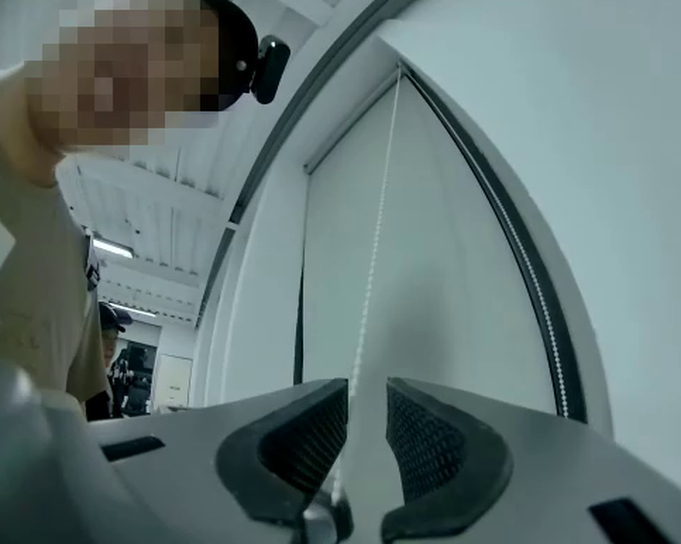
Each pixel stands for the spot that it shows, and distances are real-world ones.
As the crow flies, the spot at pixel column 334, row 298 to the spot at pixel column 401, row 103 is 31.4 inches.
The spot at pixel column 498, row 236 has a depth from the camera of 12.5 inches.
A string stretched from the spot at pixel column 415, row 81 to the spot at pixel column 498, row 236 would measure 31.2 inches.
